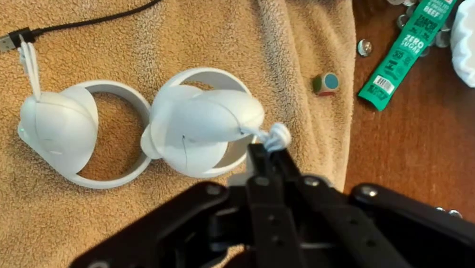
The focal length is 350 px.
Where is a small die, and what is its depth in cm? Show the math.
Location: (326, 81)
Edge pixels: (313, 86), (338, 82)
Apparent size = sqrt((338 - 313)**2 + (86 - 82)**2) = 25 px
Actual size ~ 2.5 cm
Distance from the camera = focal length * actual size / apparent size = 350 * 2.5 / 25 = 35.0 cm
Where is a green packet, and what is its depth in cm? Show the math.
Location: (433, 8)
Edge pixels: (408, 20), (433, 37)
Apparent size = sqrt((433 - 408)**2 + (37 - 20)**2) = 30 px
Actual size ~ 3.3 cm
Distance from the camera = focal length * actual size / apparent size = 350 * 3.3 / 30 = 38.5 cm
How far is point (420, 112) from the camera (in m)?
0.397
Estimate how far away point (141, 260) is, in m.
0.089
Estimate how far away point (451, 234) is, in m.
0.098
